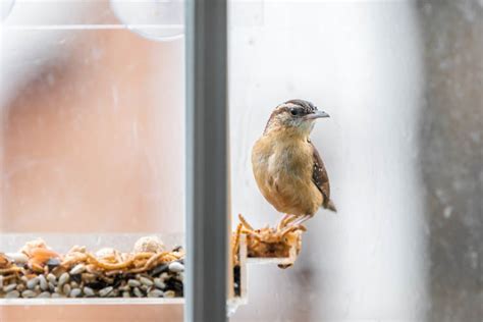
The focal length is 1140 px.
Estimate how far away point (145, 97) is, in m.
0.932
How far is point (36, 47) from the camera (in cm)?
93.1
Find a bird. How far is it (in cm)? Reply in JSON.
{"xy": [291, 163], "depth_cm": 86.0}
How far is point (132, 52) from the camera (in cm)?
94.9
